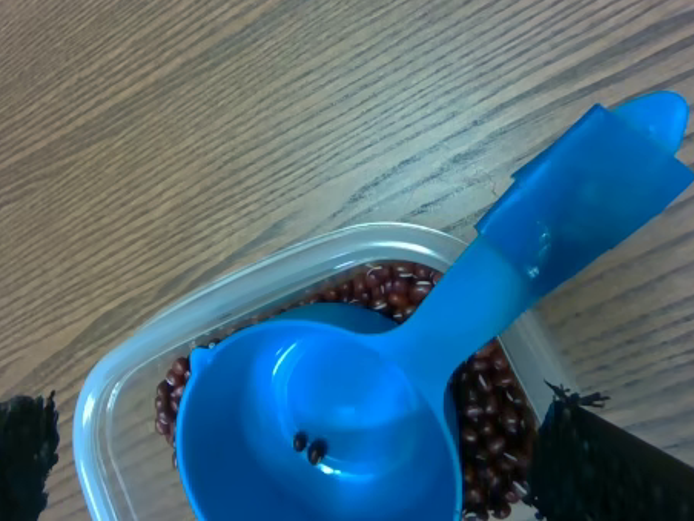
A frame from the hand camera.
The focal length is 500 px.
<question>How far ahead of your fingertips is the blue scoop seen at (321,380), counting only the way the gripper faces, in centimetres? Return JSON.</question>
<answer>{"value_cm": 7.5}</answer>
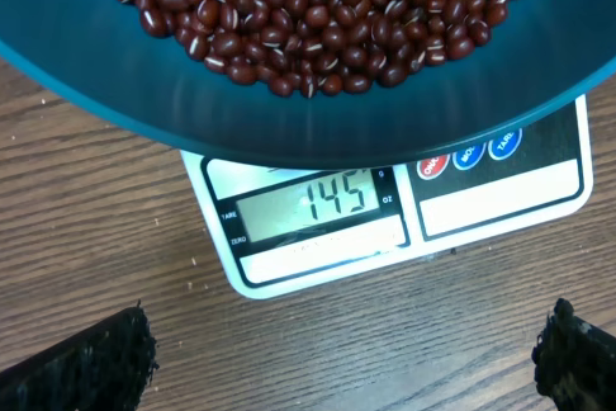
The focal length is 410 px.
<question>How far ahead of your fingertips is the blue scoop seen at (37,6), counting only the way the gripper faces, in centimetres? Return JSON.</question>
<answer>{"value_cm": 1.8}</answer>
